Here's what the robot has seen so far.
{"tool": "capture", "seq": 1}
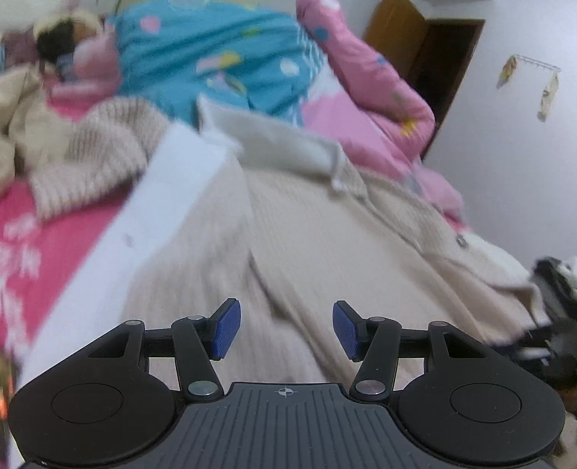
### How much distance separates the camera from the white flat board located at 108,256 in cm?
22.0 cm.

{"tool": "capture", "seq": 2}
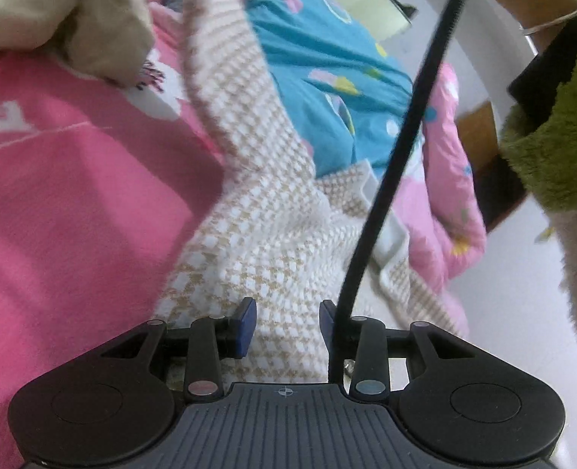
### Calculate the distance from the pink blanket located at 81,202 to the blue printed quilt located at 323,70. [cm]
57.6 cm.

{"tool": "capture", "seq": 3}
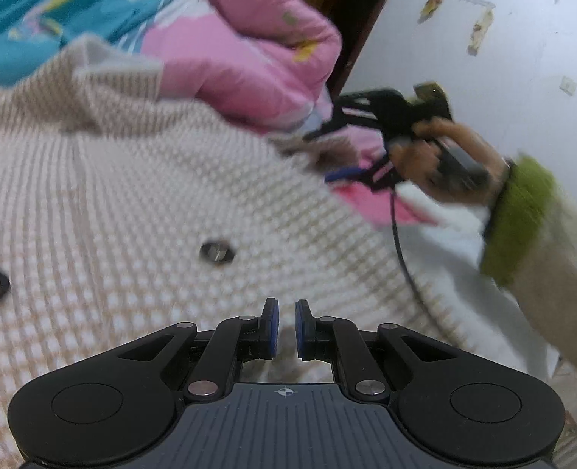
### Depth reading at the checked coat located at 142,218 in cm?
19.3 cm.

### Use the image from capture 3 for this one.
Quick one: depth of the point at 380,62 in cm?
157.7 cm.

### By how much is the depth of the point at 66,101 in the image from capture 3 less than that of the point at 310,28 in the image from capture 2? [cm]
24.6 cm.

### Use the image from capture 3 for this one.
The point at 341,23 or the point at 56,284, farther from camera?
The point at 341,23.

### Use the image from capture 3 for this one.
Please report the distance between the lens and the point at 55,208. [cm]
15.5 cm.

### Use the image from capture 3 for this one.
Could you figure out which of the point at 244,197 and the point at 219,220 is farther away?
The point at 244,197.

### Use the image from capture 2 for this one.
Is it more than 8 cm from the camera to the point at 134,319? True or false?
True.

